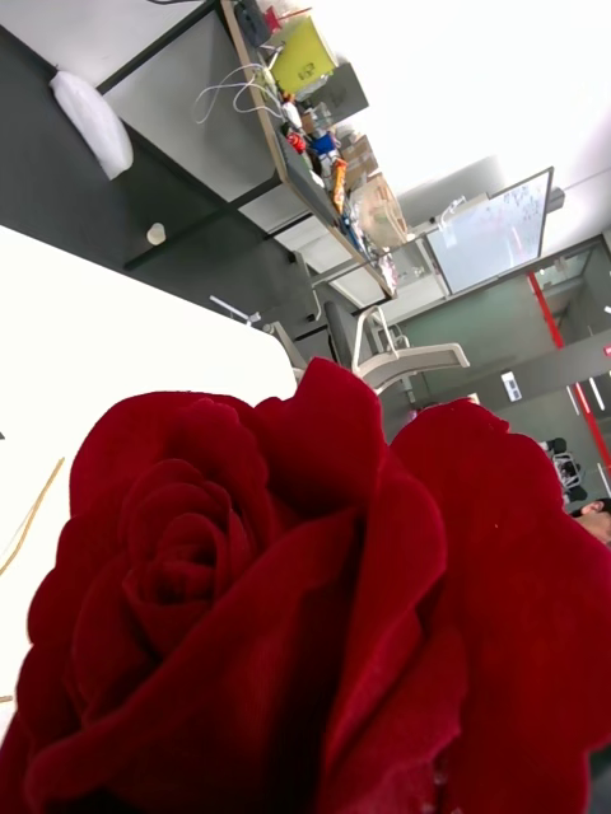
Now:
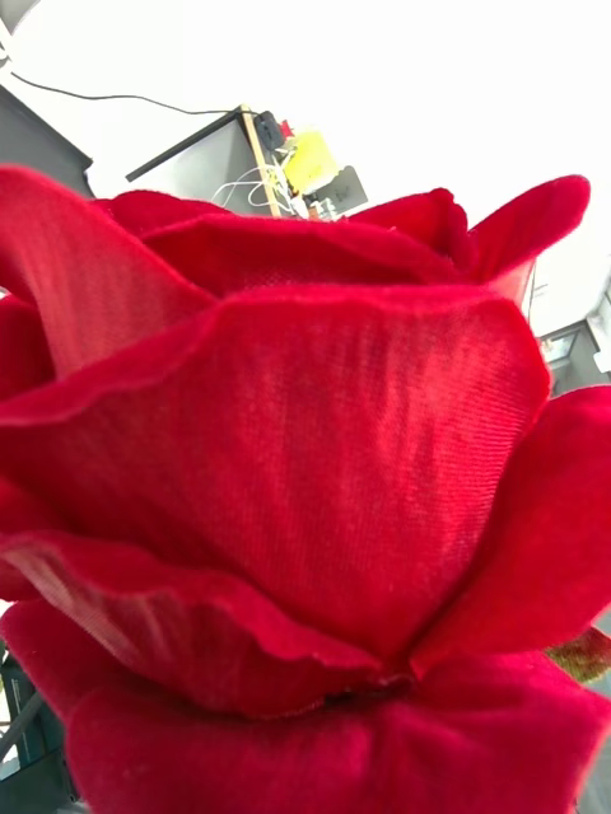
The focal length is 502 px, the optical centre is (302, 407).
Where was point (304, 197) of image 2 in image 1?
[297, 104]
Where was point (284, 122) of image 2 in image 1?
[269, 10]
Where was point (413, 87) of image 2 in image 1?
out of view
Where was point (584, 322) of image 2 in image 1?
[601, 237]
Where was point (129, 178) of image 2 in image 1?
[102, 92]
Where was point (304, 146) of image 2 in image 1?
[294, 41]
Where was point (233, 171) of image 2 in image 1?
[216, 72]
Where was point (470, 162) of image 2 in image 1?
[481, 52]
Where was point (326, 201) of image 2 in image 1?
[321, 106]
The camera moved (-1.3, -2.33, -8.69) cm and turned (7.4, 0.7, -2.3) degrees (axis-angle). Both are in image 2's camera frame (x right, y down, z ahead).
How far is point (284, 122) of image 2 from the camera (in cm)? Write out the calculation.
In image 1: (269, 10)
Lens distortion: too large to triangulate
Estimated depth ≈ 203.4 cm
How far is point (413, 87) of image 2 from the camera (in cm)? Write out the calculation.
In image 1: out of view, so can't triangulate
Estimated depth ≈ 203.2 cm
